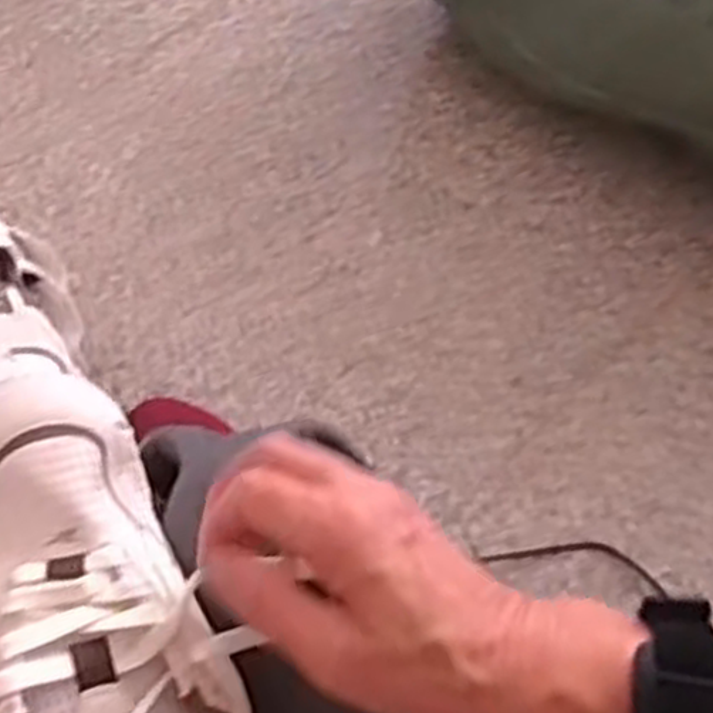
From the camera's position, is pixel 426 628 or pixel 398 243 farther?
pixel 398 243

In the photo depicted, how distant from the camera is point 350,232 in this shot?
3.481 feet

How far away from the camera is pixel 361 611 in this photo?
35.9 cm

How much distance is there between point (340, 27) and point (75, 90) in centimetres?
31.5

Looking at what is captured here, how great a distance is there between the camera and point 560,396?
3.257 ft

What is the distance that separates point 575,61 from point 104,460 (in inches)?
29.48

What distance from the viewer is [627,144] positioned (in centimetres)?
111.9

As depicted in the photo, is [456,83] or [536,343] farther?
[456,83]

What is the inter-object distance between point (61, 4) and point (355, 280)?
1.648 ft

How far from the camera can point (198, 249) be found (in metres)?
1.049

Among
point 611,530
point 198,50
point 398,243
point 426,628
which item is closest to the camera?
point 426,628

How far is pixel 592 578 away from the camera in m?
0.919

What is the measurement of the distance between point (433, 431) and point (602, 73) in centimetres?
38.6

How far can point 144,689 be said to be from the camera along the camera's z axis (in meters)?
0.404

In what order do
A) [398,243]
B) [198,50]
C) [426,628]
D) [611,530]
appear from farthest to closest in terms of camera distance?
[198,50], [398,243], [611,530], [426,628]

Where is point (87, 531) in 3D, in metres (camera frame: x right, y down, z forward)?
(-0.108, 0.070, 0.418)

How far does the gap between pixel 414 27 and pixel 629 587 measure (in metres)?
0.650

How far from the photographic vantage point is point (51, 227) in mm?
1044

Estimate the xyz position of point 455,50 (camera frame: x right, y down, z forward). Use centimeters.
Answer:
(11.2, -34.7, 116.7)

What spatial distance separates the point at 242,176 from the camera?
1.089 m

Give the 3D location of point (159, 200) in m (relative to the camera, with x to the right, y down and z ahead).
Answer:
(-0.204, -0.161, 1.058)

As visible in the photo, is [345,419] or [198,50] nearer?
[345,419]

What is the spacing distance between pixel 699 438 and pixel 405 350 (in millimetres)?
273
